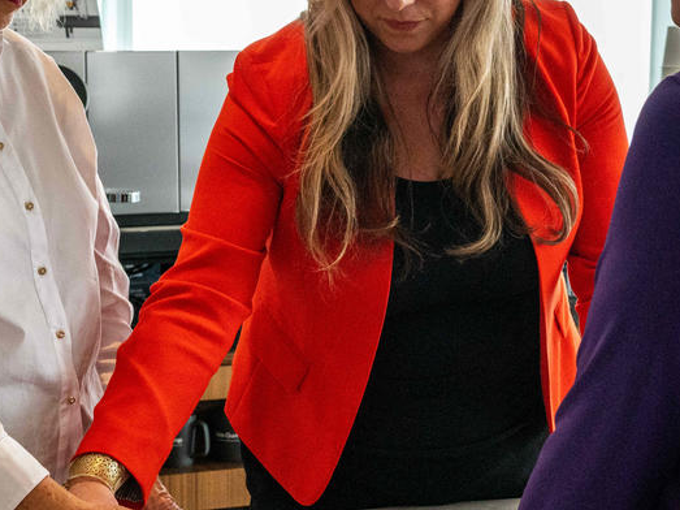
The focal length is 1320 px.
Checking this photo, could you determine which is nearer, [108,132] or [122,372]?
[122,372]

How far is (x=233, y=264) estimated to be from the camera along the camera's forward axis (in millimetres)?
1763

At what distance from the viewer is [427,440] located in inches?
69.8

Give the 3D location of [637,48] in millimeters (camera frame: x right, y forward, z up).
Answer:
(1483, 6549, 1027)

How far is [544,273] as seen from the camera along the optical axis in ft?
5.71

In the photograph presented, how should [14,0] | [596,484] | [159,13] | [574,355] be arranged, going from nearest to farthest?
1. [596,484]
2. [14,0]
3. [574,355]
4. [159,13]

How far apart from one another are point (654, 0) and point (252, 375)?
17.0 ft

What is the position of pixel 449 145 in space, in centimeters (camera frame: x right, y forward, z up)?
(15, 177, 15)

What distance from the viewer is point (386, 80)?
6.09 feet

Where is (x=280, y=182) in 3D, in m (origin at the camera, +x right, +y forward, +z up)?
(-0.08, 1.80, 0.10)

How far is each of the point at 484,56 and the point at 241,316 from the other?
479mm

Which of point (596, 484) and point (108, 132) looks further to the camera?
point (108, 132)

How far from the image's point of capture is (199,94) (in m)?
4.36

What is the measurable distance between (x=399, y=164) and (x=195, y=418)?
2.38 meters

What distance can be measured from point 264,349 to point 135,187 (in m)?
2.57

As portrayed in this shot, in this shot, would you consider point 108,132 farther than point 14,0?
Yes

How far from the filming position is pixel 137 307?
12.1 ft

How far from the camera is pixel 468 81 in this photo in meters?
1.76

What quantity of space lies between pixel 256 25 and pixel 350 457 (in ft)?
14.9

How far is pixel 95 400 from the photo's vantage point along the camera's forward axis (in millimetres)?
1684

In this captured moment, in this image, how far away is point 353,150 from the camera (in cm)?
177

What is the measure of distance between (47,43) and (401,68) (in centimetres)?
263

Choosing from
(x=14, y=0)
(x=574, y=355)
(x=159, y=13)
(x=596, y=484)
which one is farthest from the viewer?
(x=159, y=13)
